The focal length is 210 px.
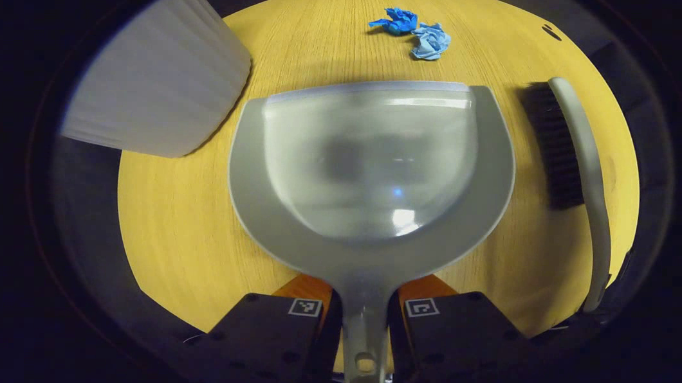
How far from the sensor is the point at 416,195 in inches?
5.47

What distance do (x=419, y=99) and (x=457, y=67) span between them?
0.279ft

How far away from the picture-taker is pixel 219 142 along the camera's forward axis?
0.192m

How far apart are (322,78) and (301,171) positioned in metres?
0.111

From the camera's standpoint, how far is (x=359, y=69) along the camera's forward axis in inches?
6.55

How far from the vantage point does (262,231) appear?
125mm

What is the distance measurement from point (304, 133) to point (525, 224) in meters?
0.216

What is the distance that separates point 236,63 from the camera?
15.1cm

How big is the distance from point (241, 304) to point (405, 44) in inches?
10.79

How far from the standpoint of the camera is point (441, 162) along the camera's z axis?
136 mm

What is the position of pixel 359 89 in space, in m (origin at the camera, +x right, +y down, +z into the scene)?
(0.013, -0.091, 0.142)

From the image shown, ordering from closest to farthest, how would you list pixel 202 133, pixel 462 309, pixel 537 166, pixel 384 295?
pixel 462 309
pixel 384 295
pixel 537 166
pixel 202 133

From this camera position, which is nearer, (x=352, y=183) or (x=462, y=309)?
(x=462, y=309)

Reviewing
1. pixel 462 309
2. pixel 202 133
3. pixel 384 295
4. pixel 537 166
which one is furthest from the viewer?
pixel 202 133

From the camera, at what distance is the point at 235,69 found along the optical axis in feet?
0.502

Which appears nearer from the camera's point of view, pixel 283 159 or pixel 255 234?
pixel 255 234

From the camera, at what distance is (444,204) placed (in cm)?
13.4

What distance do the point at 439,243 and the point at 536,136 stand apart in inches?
6.55

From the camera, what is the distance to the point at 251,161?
147 mm

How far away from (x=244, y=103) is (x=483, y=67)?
26.6cm

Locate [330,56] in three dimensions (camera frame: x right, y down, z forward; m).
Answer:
(-0.016, -0.161, 0.173)

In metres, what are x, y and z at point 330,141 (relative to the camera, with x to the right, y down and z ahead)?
(-0.008, -0.043, 0.150)

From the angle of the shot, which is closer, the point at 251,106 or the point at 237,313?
the point at 237,313
